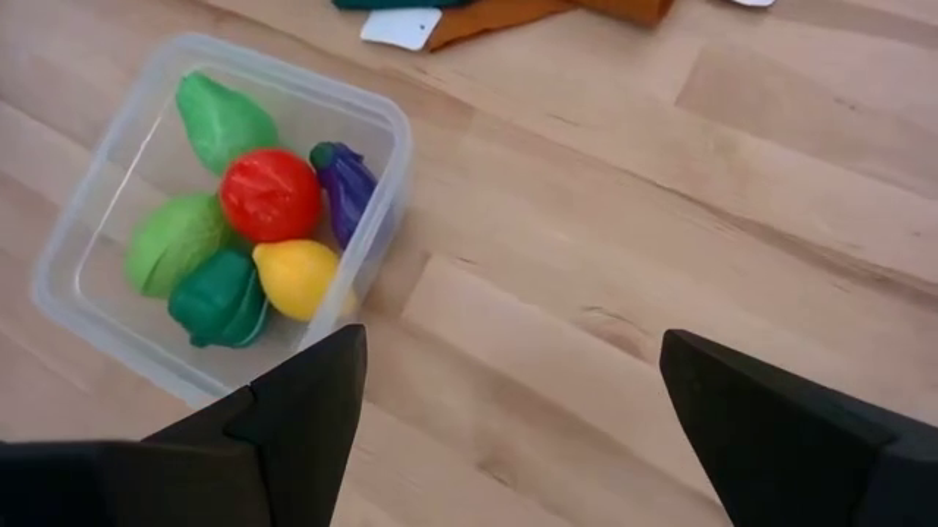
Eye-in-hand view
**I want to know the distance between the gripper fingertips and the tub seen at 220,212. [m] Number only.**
0.228

